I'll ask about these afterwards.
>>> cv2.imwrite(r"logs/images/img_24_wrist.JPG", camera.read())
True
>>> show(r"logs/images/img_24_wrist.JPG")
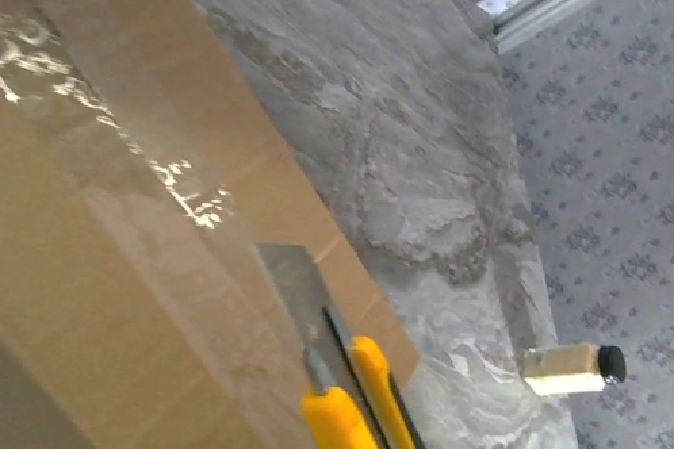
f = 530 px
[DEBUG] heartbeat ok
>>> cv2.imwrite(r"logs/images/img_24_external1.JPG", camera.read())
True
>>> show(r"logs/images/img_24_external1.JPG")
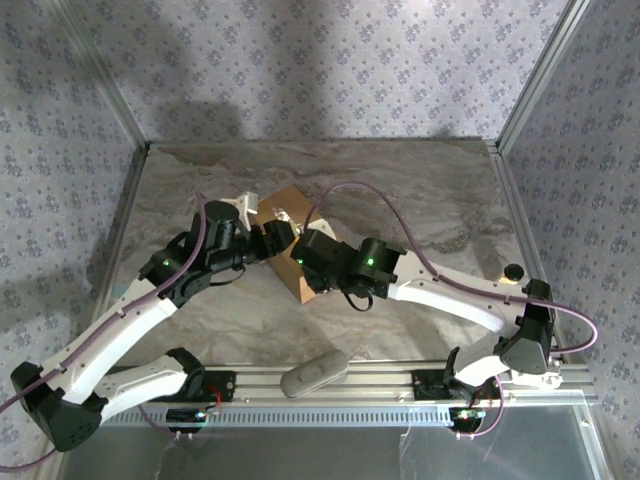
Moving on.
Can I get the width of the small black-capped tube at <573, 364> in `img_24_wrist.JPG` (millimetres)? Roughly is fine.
It's about 53 millimeters across.
